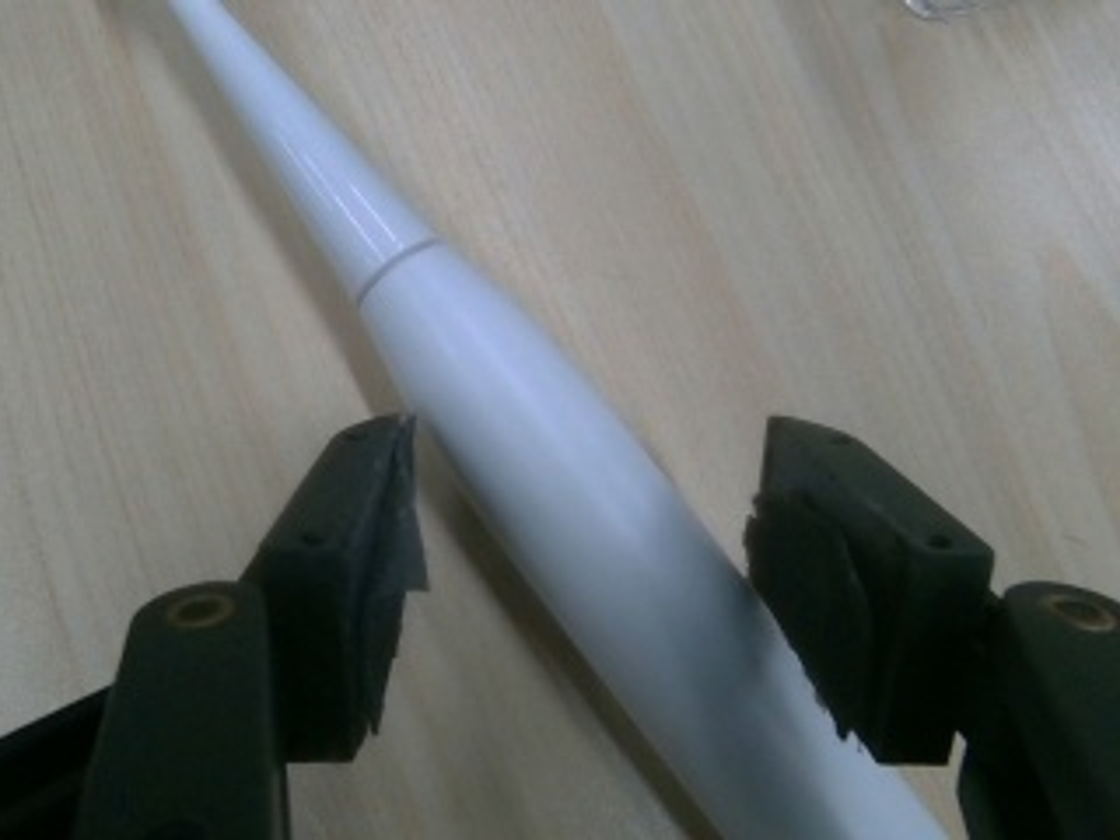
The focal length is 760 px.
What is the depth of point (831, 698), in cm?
7.7
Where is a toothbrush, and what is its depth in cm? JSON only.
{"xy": [617, 558], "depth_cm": 8.9}
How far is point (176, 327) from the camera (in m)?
0.12
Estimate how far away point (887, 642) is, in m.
0.07
